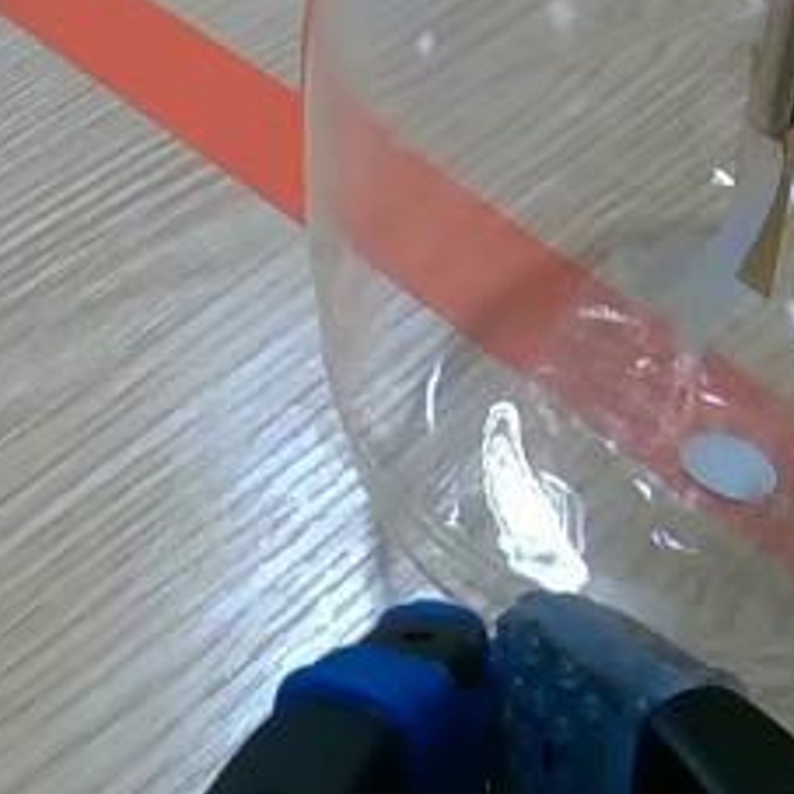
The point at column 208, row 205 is 0.00 m above the tabletop.
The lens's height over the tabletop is 0.14 m.
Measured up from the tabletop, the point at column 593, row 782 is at 0.04 m.
